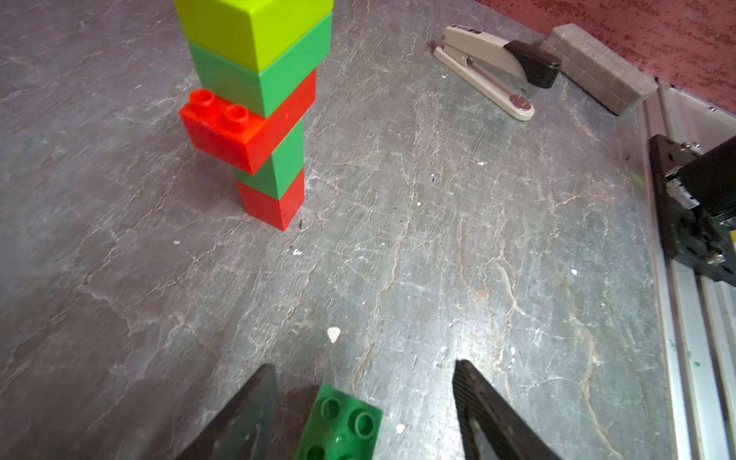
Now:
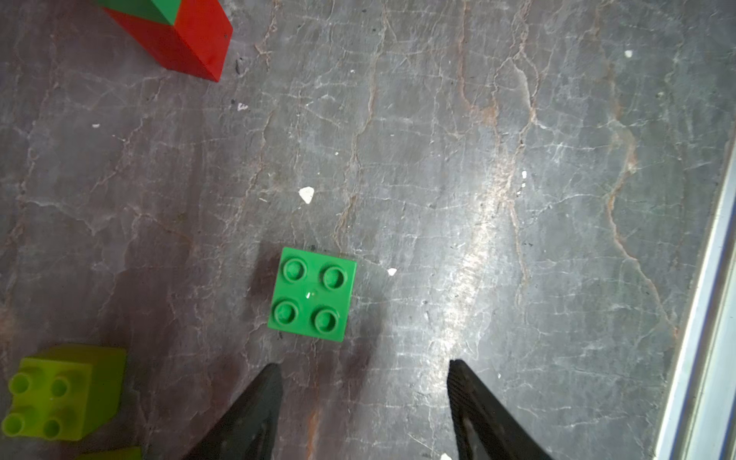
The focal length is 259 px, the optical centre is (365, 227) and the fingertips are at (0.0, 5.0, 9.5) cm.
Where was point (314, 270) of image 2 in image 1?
[347, 412]
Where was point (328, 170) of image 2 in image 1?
[355, 315]
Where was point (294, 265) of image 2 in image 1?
[331, 403]
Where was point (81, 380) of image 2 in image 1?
out of view
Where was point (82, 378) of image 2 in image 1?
out of view
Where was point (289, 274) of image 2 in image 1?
[325, 412]
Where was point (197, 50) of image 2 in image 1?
[282, 211]
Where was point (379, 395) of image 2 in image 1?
out of view
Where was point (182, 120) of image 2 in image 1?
[247, 252]
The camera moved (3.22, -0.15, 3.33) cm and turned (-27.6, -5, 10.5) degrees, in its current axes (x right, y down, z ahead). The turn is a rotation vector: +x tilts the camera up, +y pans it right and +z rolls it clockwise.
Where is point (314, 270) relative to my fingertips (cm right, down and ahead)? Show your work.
Same point in image 1: (347, 412)
Lens distortion: small
With the camera's turn undone = (347, 412) rotated by (27.6, 5, -10.5) degrees = (389, 262)
Shift in x = 389 − 314 = 75 px
Pixels from centre = 389 − 365 = 24 px
Depth = (focal length × move right − pixels from centre × move ahead) / shift = (259 × 3.22 − 24 × 3.33) / 75 = (833.98 − 79.92) / 75 = 754.06 / 75 = 10.1 cm
Right of the camera ≈ -2.0 cm
Down from the camera ≈ 1.5 cm
From the fingertips = (right, down, depth) − fingertips = (-2.0, 1.5, 10.1) − (0.0, 5.0, 9.5) = (-2.0, -3.5, 0.6) cm
Between the fingers? no
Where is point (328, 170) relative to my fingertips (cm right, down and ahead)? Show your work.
Same point in image 1: (355, 315)
Lens distortion: small
With the camera's turn undone = (355, 315) rotated by (27.6, 5, -10.5) degrees = (382, 186)
Shift in x = 382 − 328 = 54 px
Pixels from centre = 382 − 365 = 17 px
Depth = (focal length × move right − pixels from centre × move ahead) / shift = (259 × 3.22 − 17 × 3.33) / 54 = (833.98 − 56.61) / 54 = 777.37 / 54 = 14.4 cm
Right of the camera ≈ -2.0 cm
Down from the camera ≈ -3.0 cm
From the fingertips = (right, down, depth) − fingertips = (-2.0, -3.0, 14.4) − (0.0, 5.0, 9.5) = (-2.0, -8.0, 4.9) cm
Between the fingers? no
